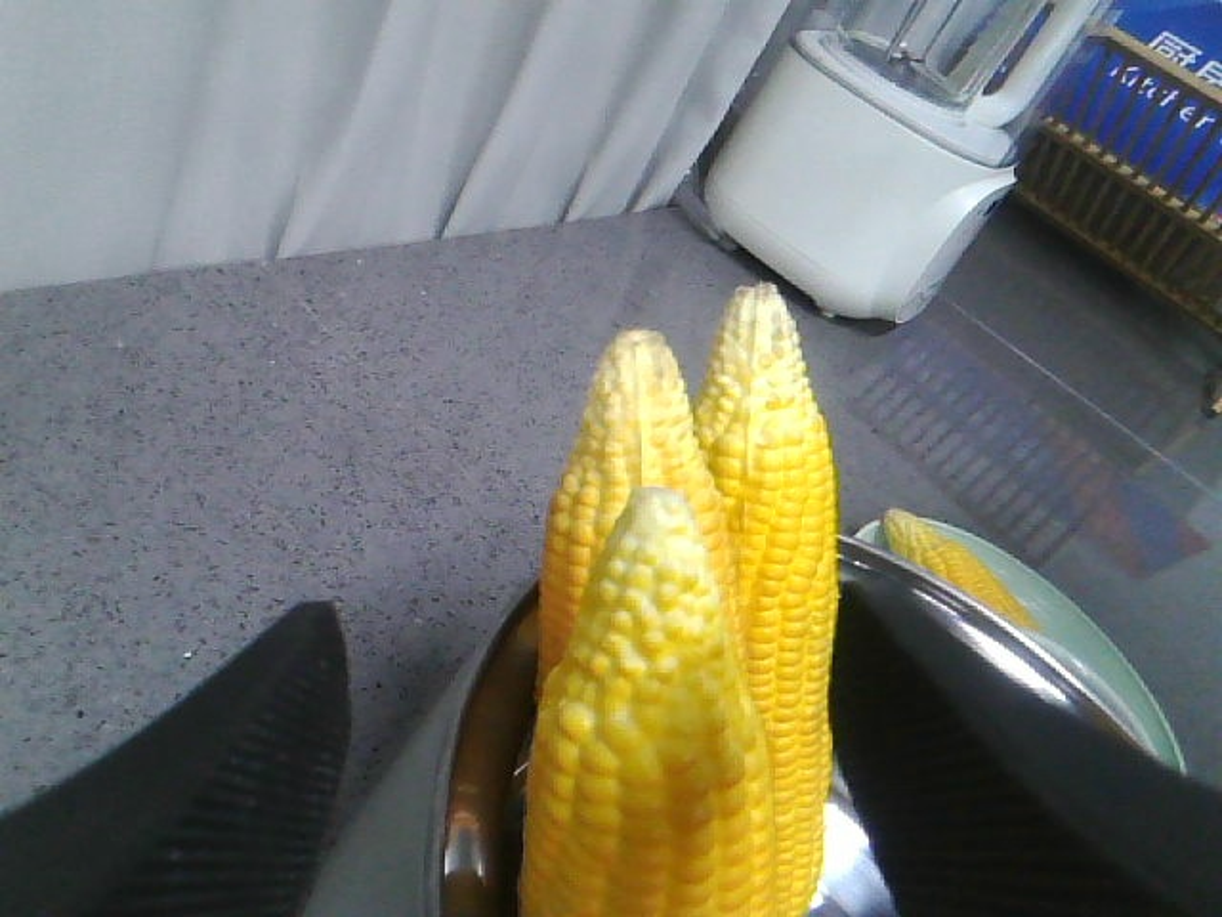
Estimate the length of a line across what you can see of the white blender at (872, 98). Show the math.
Actual size ≈ 20.2 cm
Opposite edges: (790, 45), (1010, 186)
Size in pixels = sqrt((1010 - 790)^2 + (186 - 45)^2) = 261 px
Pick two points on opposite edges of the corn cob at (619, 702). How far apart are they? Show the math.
Actual size ≈ 3.3 cm
Opposite edges: (541, 702), (749, 702)
Size in pixels = 749 - 541 = 208 px
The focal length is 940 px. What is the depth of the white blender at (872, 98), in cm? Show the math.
Depth = focal length * actual size / size in pixels = 940 * 20.2 / 261 = 72.8 cm
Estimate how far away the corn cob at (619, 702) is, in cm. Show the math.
Depth = focal length * actual size / size in pixels = 940 * 3.3 / 208 = 14.9 cm
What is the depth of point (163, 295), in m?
0.463
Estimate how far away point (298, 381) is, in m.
0.459
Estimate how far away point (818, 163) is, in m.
0.727
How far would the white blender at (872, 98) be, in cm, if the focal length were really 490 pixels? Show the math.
Depth = focal length * actual size / size in pixels = 490 * 20.2 / 261 = 37.9 cm
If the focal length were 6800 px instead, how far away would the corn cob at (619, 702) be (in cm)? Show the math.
Depth = focal length * actual size / size in pixels = 6800 * 3.3 / 208 = 107.9 cm
